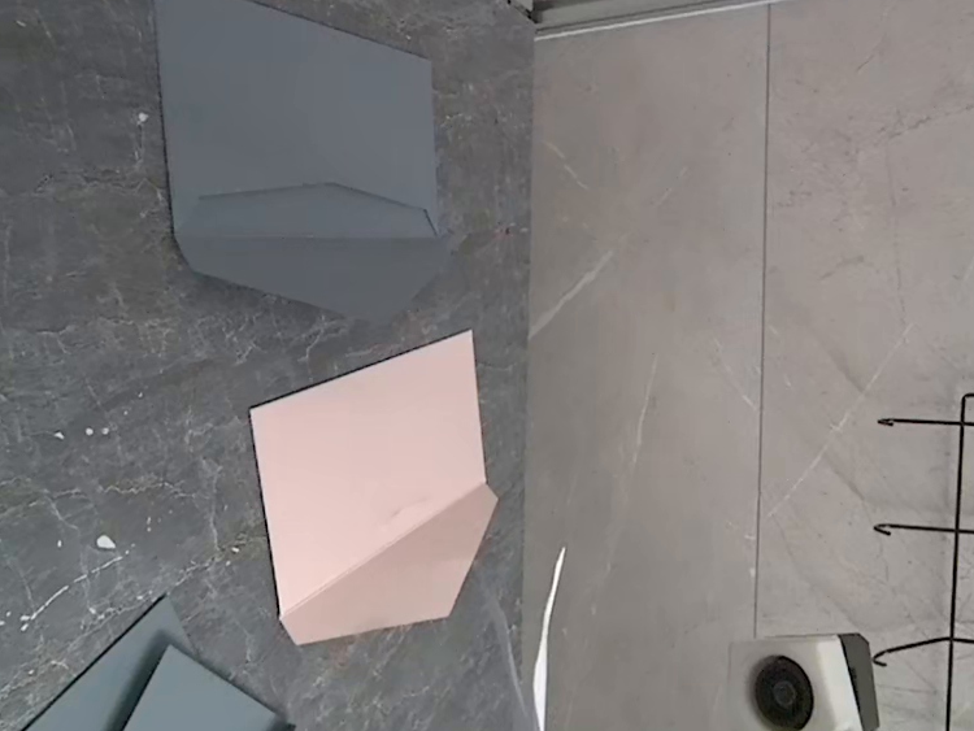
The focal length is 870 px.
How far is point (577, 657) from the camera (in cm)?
80.9
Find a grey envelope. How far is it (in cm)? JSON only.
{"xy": [292, 109], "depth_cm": 47.3}
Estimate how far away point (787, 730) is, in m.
0.255
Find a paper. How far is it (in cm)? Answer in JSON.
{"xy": [370, 455], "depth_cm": 54.1}
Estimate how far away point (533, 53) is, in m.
0.724
